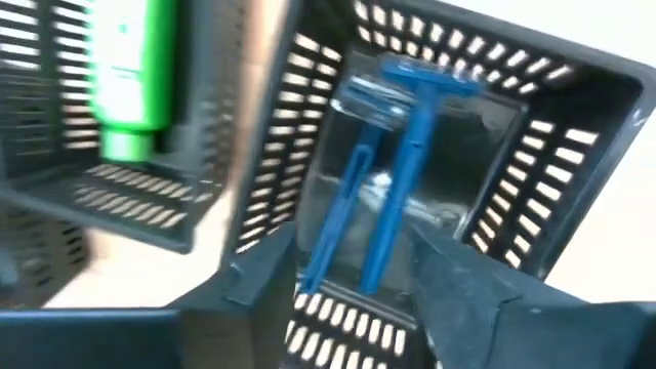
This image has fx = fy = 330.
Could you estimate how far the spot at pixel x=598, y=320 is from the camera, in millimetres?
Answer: 40 millimetres.
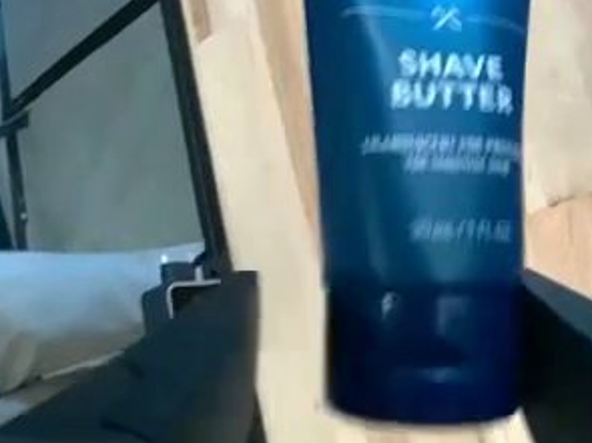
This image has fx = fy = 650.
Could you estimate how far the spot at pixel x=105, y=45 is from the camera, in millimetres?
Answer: 1951 millimetres.
